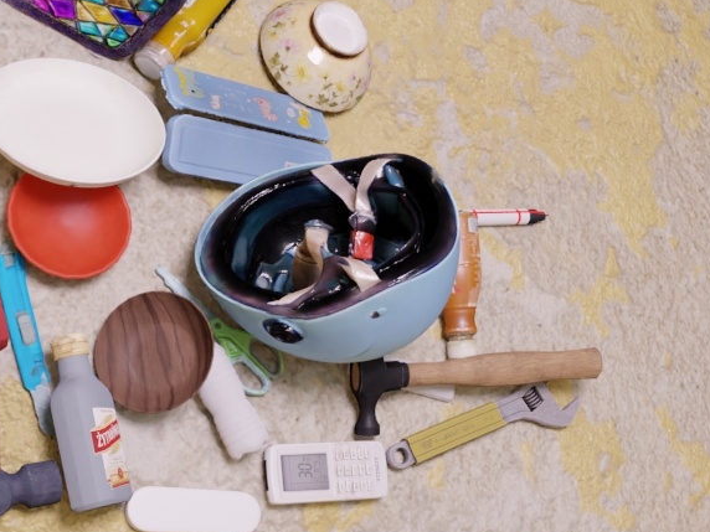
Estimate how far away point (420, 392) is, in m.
1.250
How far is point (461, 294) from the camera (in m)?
1.265
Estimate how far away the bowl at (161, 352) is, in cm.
110.8
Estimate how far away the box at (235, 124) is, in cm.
121.9
